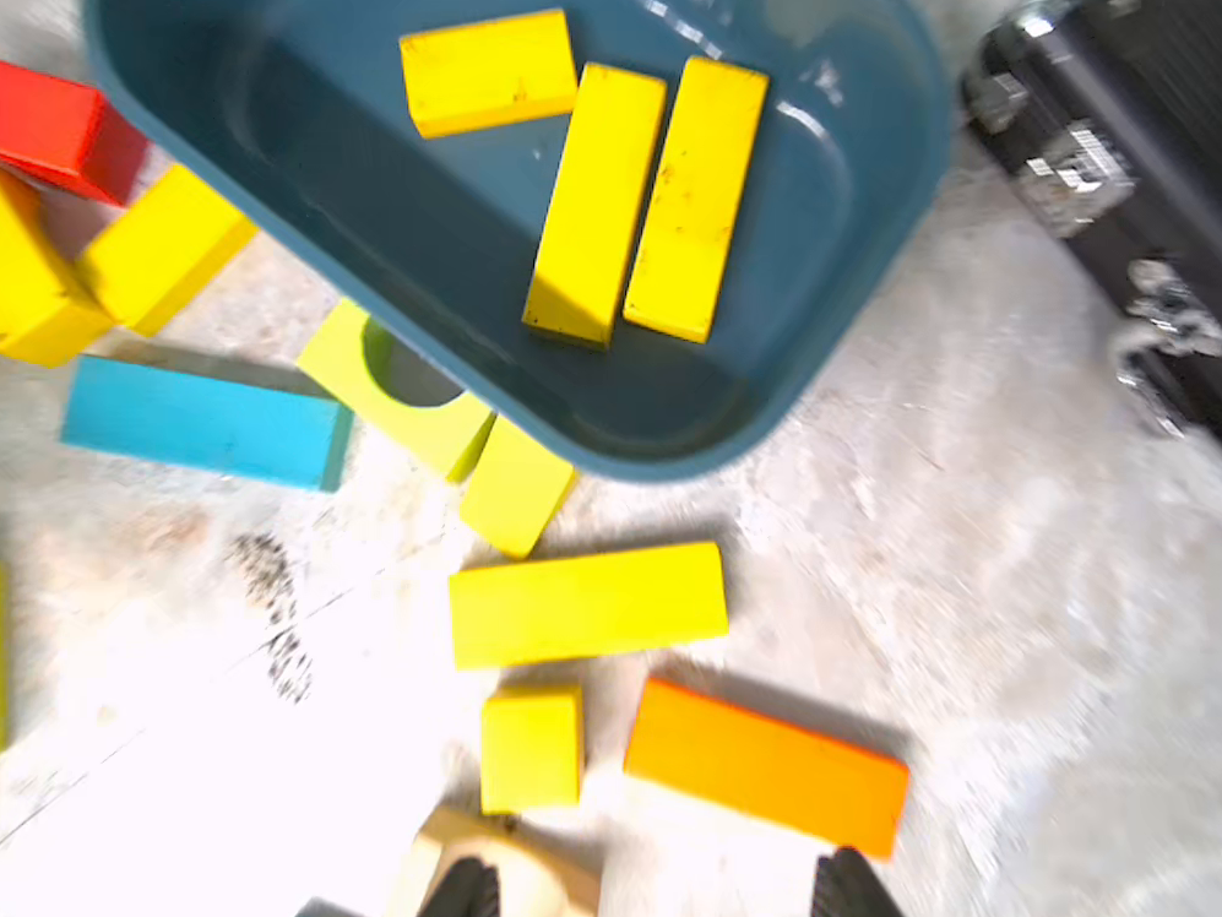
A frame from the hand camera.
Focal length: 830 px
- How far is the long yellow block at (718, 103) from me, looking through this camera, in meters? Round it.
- 0.29 meters
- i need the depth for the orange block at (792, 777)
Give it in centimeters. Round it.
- 27 centimeters
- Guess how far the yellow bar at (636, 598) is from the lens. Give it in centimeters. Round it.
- 27 centimeters
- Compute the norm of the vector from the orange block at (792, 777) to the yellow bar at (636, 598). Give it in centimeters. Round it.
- 7 centimeters
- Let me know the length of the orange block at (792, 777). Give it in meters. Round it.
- 0.09 meters
